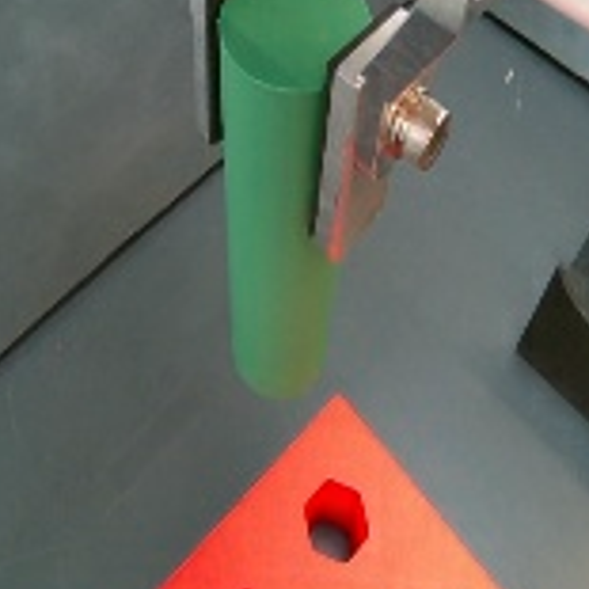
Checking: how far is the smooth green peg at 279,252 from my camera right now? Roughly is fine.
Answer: ~16 centimeters.
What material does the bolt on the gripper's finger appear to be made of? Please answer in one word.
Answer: Metal
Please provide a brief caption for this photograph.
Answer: Gripper holding a green cylinder near a red block
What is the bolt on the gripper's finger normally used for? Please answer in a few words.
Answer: Fastening parts together
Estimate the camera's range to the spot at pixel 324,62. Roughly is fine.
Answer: ~13 centimeters.
